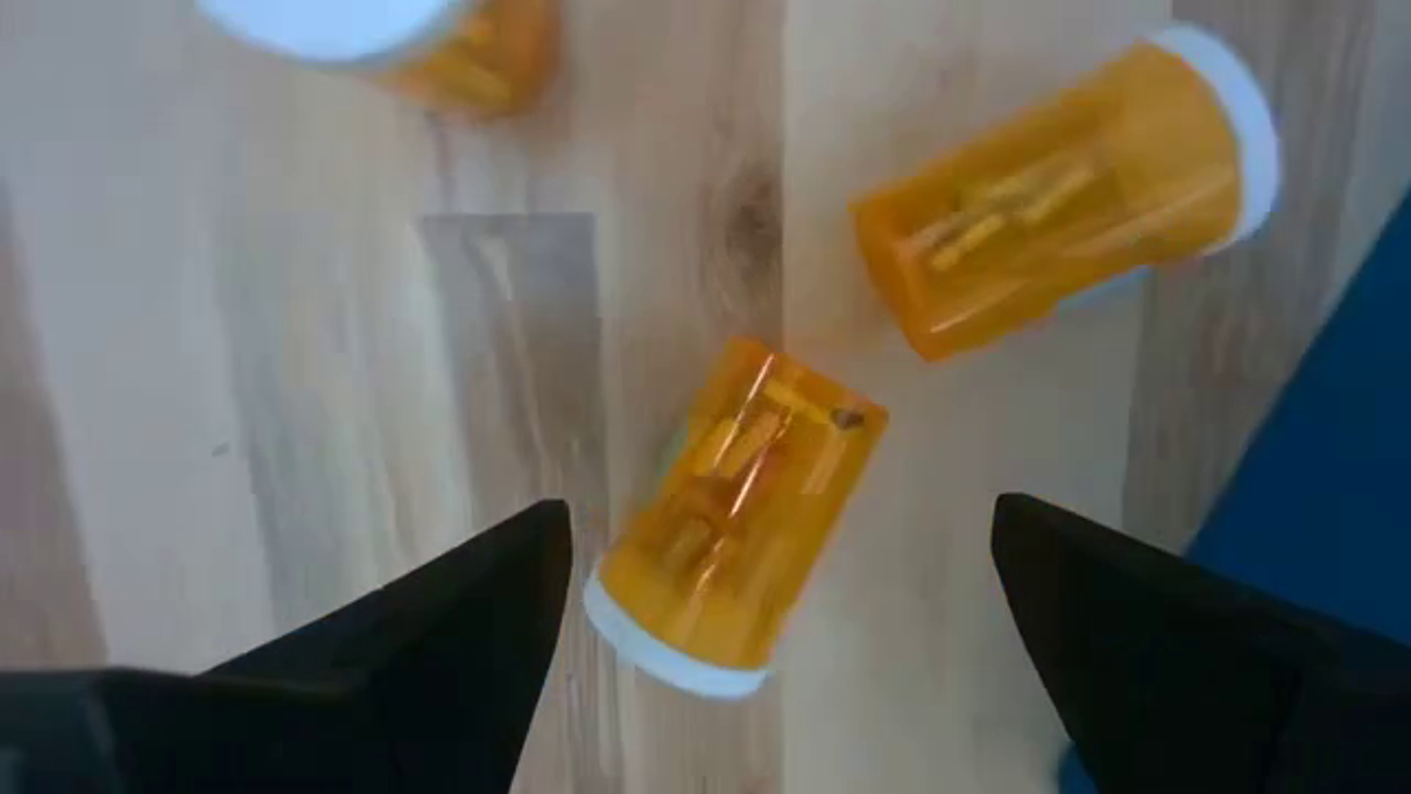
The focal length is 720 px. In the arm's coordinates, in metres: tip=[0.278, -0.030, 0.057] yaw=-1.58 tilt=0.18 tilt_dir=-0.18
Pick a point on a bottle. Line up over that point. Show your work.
Bottle: at (1118, 179)
Spot straight below the gripper: (758, 468)
Error right in the picture: about 0.065 m
Error up in the picture: about 0.056 m
Picture right, in the arm's axes = (cos(yaw), sin(yaw)) = (cos(-1.58), sin(-1.58)) = (-0.009, -1.000)
Picture up, in the arm's axes = (-sin(yaw), cos(yaw)) = (1.000, -0.009)
Move = error right * picture right + error up * picture up = 0.065 * (-0.009, -1.000) + 0.056 * (1.000, -0.009) = (0.055, -0.066) m
Target = tip + move = (0.278, -0.030) + (0.055, -0.066) = (0.333, -0.096) m
Distance to move = sqrt(0.055^2 + (-0.066)^2) = 0.086 m
Lined up before moving (within 0.02 m)? 0.086 >= 0.02, so no
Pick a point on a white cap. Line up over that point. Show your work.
White cap: at (697, 676)
Spot straight below the gripper: (758, 468)
Error right in the picture: about -0.013 m
Error up in the picture: about -0.039 m
Picture right, in the arm's axes = (cos(yaw), sin(yaw)) = (cos(-1.58), sin(-1.58)) = (-0.009, -1.000)
Picture up, in the arm's axes = (-sin(yaw), cos(yaw)) = (1.000, -0.009)
Move = error right * picture right + error up * picture up = -0.013 * (-0.009, -1.000) + (-0.039) * (1.000, -0.009) = (-0.039, 0.013) m
Target = tip + move = (0.278, -0.030) + (-0.039, 0.013) = (0.239, -0.017) m
Distance to move = sqrt((-0.039)^2 + 0.013^2) = 0.041 m
Lined up before moving (within 0.02 m)? 0.041 >= 0.02, so no
